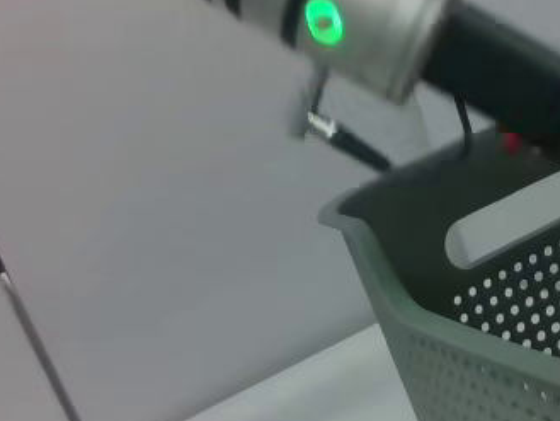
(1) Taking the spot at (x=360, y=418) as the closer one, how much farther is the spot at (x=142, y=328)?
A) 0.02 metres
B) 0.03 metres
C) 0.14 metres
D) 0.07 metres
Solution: C)
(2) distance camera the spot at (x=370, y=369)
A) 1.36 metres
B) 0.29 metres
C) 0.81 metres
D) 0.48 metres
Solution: C)
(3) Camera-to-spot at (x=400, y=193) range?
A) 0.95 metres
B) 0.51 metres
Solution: B)
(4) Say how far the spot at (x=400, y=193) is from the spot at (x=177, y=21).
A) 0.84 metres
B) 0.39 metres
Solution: B)
